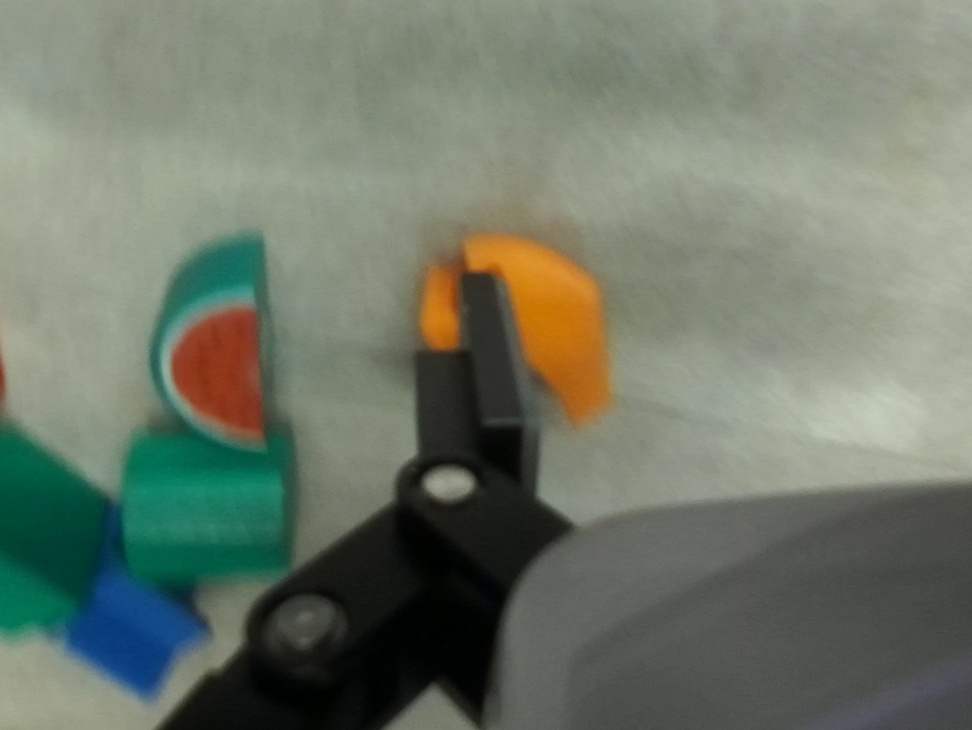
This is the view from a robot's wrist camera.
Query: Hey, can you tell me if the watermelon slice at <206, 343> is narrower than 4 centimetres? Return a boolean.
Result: true
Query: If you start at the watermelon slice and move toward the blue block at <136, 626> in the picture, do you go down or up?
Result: down
